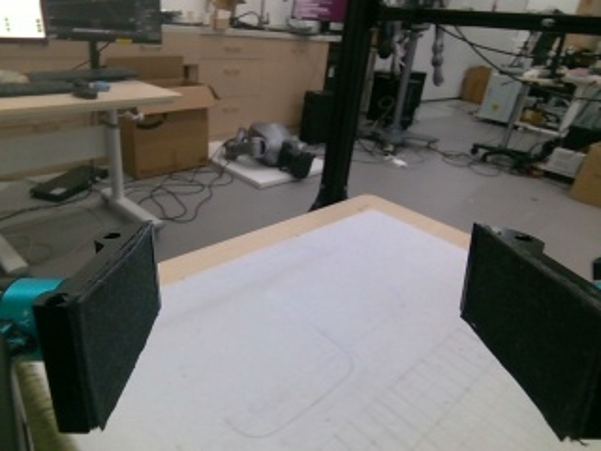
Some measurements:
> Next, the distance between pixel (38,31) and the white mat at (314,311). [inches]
61.2 in
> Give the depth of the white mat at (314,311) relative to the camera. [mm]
479 mm
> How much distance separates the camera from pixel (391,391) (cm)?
38.7 cm
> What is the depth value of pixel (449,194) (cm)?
266.5 cm
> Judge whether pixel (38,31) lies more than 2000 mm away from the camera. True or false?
false
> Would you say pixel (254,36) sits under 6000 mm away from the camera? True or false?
true
